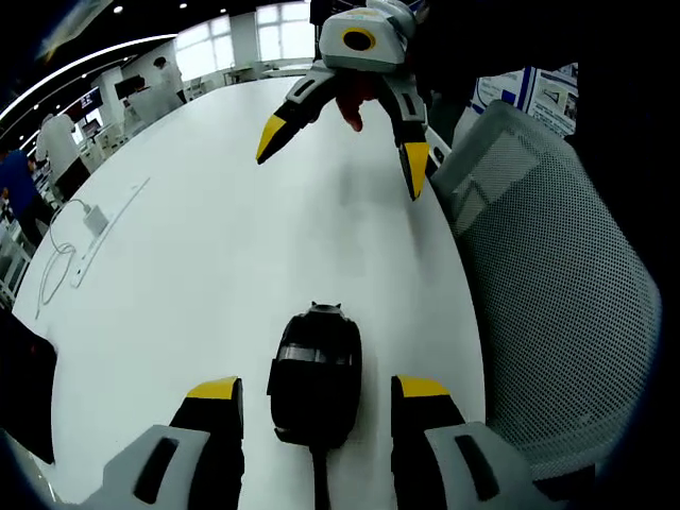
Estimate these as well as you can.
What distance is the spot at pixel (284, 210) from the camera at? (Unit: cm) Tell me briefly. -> The estimated depth of the spot at pixel (284, 210) from the camera is 28.0 cm.
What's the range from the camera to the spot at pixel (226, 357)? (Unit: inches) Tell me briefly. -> Along the camera's viewing axis, the spot at pixel (226, 357) is 6.9 in out.
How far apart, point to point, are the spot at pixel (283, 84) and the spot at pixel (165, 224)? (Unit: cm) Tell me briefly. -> From the spot at pixel (283, 84) to the spot at pixel (165, 224) it is 118.1 cm.
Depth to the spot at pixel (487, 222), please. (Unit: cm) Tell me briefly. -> The z-distance from the camera to the spot at pixel (487, 222) is 23.8 cm.
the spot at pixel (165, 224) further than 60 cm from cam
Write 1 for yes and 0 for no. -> 0
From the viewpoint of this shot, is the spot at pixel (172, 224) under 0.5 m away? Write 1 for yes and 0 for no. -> 1
